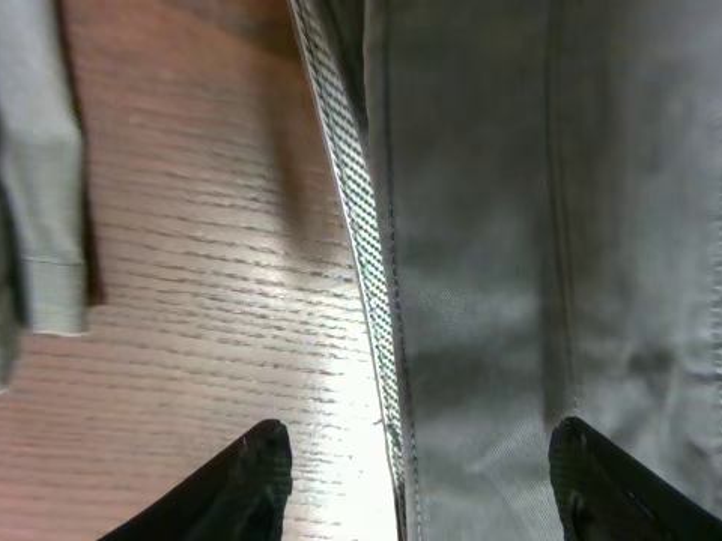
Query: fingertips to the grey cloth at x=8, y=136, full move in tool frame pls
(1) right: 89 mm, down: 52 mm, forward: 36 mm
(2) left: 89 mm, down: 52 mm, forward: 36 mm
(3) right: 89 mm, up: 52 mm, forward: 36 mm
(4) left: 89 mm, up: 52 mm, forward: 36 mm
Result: 4
